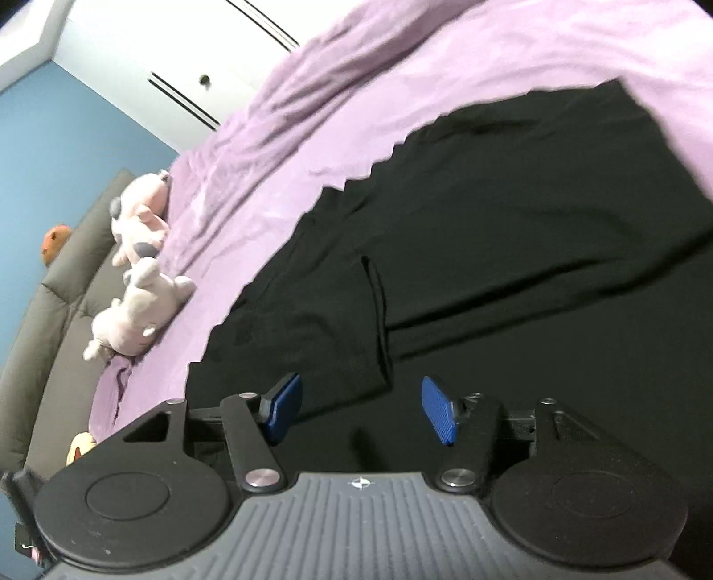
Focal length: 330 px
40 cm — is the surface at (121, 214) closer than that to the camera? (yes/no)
No
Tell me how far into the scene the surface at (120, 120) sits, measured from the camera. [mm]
1687 mm
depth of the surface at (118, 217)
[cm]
101.0 cm
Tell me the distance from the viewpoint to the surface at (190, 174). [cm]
107.6 cm
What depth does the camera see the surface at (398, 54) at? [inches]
21.6 in
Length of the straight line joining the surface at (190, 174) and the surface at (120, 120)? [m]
1.547 m
